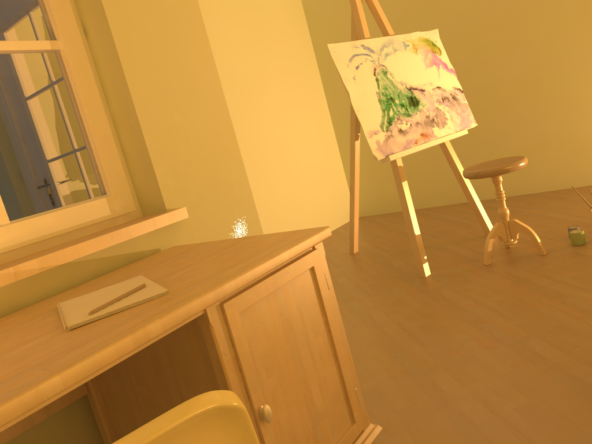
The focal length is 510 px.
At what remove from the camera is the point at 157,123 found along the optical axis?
1858 millimetres

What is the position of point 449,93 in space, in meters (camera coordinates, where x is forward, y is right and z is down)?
(3.43, 1.03, -0.86)

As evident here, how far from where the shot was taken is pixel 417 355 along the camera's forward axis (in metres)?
2.09

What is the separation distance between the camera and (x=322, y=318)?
136 centimetres

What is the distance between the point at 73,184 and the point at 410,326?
1565 mm

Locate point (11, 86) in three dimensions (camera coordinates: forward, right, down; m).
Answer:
(1.62, -0.90, -0.43)

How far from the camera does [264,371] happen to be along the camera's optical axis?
1167mm

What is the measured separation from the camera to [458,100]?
137 inches

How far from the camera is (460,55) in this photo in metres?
4.43

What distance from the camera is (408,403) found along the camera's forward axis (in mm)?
1767

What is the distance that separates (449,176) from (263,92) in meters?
1.88

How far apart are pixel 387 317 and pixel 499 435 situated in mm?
1105

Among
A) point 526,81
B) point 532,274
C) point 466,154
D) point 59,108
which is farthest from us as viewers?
point 466,154

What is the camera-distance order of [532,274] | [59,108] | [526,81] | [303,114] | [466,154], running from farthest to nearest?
[303,114] > [466,154] > [526,81] > [532,274] > [59,108]

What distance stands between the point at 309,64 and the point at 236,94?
1.20m

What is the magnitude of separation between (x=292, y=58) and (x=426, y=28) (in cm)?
126

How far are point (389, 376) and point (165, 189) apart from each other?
1.11 meters

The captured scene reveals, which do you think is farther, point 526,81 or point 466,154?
point 466,154

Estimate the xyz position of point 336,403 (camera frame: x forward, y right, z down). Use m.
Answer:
(1.37, 0.11, 0.48)

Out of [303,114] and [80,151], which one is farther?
[303,114]

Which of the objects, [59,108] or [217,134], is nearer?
[59,108]

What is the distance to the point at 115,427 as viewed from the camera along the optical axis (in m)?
1.48

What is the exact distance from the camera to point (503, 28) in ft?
13.7
